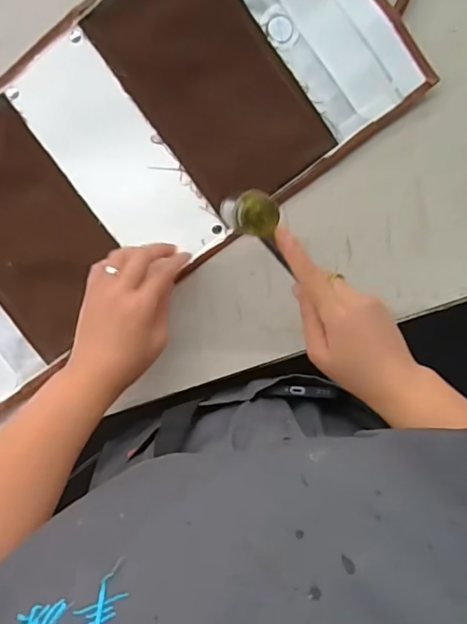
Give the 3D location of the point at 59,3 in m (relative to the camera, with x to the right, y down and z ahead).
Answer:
(-0.152, -0.269, 0.461)

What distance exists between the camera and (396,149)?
44.6cm

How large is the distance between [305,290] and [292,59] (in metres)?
0.218

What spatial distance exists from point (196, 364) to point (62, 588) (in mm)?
305

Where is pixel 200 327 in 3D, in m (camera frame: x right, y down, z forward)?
(-0.030, 0.015, 0.473)

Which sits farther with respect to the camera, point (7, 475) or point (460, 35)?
point (460, 35)

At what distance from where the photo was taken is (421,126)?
44.5cm

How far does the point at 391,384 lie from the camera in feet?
1.155

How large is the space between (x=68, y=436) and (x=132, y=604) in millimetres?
211

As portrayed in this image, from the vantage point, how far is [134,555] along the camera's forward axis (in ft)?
0.590

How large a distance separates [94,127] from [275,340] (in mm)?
250

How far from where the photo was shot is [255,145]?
1.470 feet

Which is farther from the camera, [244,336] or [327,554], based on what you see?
[244,336]

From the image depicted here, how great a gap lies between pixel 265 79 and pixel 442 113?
159mm

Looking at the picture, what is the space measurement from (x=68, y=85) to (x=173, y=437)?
0.318 meters

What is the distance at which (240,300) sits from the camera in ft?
1.536

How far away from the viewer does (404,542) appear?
175mm

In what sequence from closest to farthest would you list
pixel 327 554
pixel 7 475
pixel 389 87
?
pixel 327 554, pixel 7 475, pixel 389 87

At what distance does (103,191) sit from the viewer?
466mm

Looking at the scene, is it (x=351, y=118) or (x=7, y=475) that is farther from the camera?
(x=351, y=118)

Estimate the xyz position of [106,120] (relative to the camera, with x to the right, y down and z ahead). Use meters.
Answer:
(-0.112, -0.168, 0.457)

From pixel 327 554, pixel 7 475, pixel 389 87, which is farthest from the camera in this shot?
pixel 389 87

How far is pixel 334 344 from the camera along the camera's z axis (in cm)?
35.8
